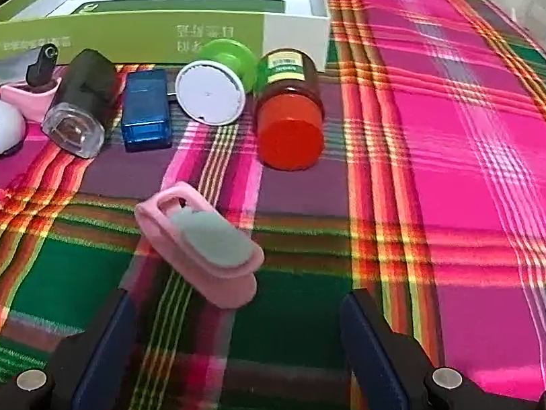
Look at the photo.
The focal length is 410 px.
If a tool sweeps the black cylinder at (x=82, y=105) leftward in the camera image, does the black cylinder at (x=82, y=105) get closer to the pink clip? no
Imagine walking toward the camera from a point far beyond both objects along its line of sight. Which would you reach second, the green-rimmed lid or the pink clip? the pink clip
With x increasing to the right across the image, is the x-coordinate of the black cylinder at (x=82, y=105) less than that of the green-rimmed lid? yes
Reading the image from its top edge downward, does the black cylinder at (x=82, y=105) come after the pink clip? no
If the only one of the green-rimmed lid and the pink clip left unmoved is the one nearest the lens, is the pink clip left unmoved? yes
If the robot grabbed the pink clip when it meant to grab the red-capped jar, did it err to the left or right? left
